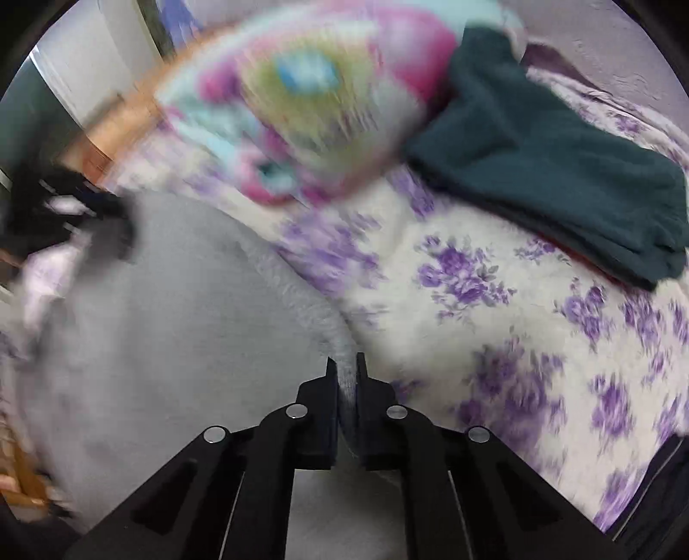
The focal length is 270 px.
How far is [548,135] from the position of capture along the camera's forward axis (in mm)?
143

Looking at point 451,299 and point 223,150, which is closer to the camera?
point 451,299

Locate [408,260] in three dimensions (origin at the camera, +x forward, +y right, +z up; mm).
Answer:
(173, 41, 22)

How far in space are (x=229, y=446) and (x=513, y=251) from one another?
0.650 feet

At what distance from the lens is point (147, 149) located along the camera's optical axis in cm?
32.6

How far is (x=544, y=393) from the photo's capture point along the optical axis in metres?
0.125

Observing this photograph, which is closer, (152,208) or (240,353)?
(240,353)

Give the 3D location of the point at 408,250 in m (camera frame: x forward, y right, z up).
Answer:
(0.175, 0.042, 0.029)

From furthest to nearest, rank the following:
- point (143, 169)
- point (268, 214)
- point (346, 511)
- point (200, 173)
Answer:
point (143, 169) → point (200, 173) → point (268, 214) → point (346, 511)

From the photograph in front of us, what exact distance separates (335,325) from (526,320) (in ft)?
0.405

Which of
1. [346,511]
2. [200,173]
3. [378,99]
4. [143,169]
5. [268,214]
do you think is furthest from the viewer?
[143,169]

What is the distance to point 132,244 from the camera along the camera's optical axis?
0.206 m

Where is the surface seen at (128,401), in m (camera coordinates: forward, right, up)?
(0.146, -0.174, -0.086)

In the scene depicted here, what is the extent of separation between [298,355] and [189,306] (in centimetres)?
9.3

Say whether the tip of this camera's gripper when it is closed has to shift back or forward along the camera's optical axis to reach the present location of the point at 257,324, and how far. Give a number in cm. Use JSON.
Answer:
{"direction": "forward", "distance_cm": 3.0}

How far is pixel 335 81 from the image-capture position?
0.122 metres

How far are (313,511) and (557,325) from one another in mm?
193

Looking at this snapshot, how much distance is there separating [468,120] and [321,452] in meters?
0.213

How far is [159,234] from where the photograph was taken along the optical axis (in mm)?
203

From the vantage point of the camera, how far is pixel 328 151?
0.461 feet

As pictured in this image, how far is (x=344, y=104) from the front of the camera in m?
0.128

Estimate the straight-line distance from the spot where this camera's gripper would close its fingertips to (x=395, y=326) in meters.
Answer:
0.045

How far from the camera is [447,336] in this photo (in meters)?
0.152

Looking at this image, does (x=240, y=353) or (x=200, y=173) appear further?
(x=200, y=173)

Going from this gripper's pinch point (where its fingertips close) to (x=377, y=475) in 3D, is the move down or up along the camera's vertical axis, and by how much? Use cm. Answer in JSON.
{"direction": "down", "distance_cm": 6.4}

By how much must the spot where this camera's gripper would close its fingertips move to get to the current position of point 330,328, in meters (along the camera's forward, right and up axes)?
(0.014, -0.010, 0.018)

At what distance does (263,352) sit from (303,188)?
0.112 m
